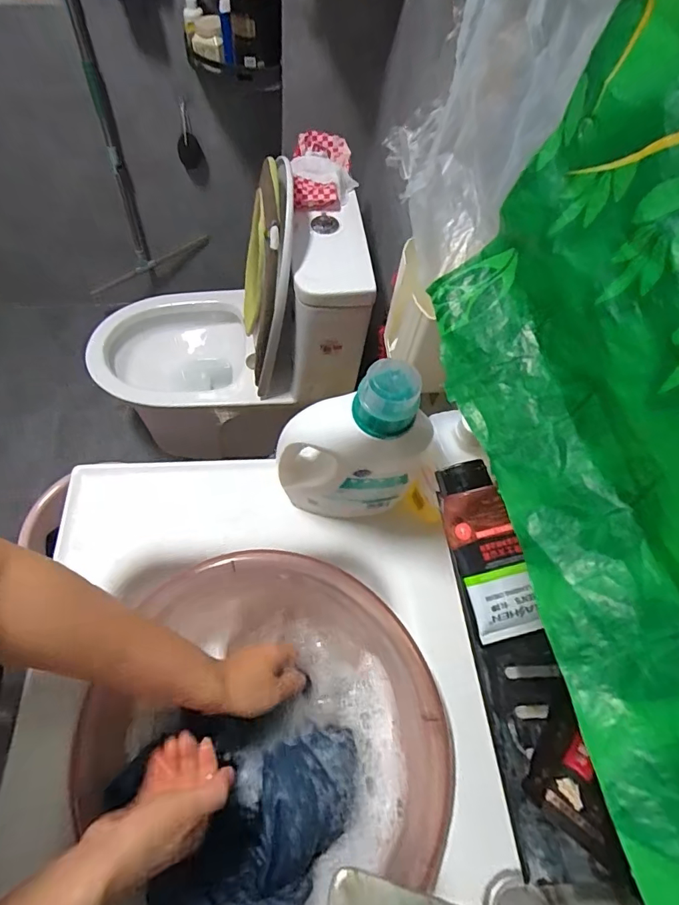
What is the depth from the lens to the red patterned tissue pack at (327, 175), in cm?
96.4
